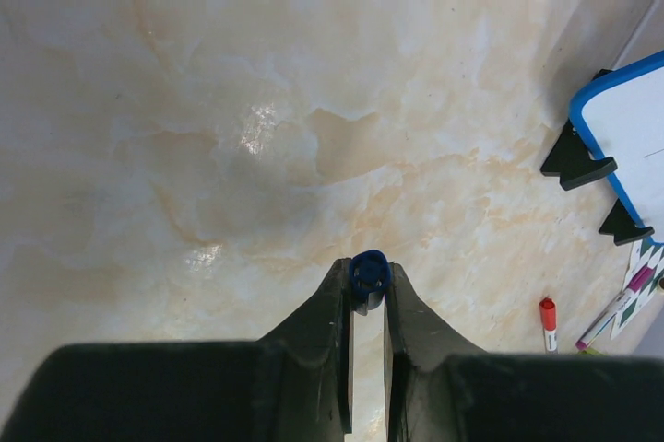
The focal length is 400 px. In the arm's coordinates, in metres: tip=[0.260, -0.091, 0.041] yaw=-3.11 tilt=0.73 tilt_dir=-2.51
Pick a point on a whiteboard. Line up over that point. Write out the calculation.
Whiteboard: at (661, 115)
Where the gripper would land: (325, 239)
Error right in the image ≈ 0.173 m
Error up in the image ≈ 0.040 m
Image right, in the arm's axes = (cos(yaw), sin(yaw)) = (cos(-3.11), sin(-3.11)) = (-1.000, -0.032)
Image up, in the arm's axes = (-sin(yaw), cos(yaw)) = (0.032, -1.000)
Move = error right × image right + error up × image up = 0.173 × (-1.000, -0.032) + 0.040 × (0.032, -1.000) = (-0.172, -0.046) m
Target = tip + move = (0.260, -0.091) + (-0.172, -0.046) = (0.088, -0.137) m
Distance to move = √((-0.172)² + (-0.046)²) = 0.178 m
Lined up before moving (within 0.02 m)? 0.178 ≥ 0.02, so no
